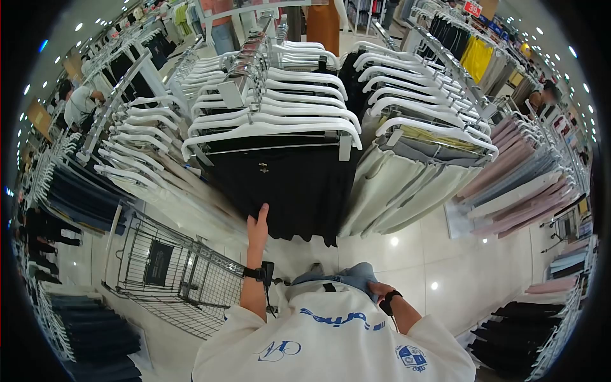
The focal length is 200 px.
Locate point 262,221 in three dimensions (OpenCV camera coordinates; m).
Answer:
(-0.111, 0.078, 0.474)

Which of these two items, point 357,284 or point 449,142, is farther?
point 357,284

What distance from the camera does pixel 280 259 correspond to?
142.0cm

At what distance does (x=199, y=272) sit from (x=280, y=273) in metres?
0.598

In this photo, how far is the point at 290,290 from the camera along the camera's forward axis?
1.899 feet

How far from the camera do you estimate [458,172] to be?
1.375 ft

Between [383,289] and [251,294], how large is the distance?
45.0 centimetres

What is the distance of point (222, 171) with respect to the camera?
0.412 metres

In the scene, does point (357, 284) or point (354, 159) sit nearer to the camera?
point (354, 159)

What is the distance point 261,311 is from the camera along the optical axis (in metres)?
0.403

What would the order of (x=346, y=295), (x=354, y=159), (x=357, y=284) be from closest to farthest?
(x=354, y=159) < (x=346, y=295) < (x=357, y=284)

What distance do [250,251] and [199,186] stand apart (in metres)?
0.240

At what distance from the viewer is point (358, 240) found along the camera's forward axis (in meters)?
1.391

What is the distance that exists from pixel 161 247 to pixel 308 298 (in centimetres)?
87.1

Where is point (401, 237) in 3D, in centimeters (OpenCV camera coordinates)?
(76.3, 38.1, 142.2)

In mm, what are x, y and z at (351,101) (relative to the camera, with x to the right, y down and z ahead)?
(142, -281, 568)

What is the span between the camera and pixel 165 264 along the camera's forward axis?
0.822 m

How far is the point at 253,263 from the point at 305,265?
102.7cm

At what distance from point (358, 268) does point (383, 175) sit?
512 millimetres

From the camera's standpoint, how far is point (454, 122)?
314 mm

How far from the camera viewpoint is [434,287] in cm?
120.6

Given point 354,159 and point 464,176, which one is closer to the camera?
point 354,159

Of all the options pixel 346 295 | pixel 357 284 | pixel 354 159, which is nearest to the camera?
pixel 354 159
